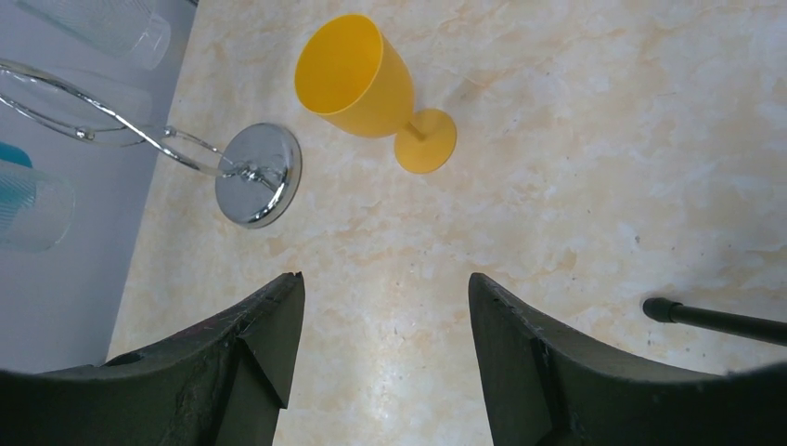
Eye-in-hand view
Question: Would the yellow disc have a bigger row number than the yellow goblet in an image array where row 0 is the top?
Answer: yes

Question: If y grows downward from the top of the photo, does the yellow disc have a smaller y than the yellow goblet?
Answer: no

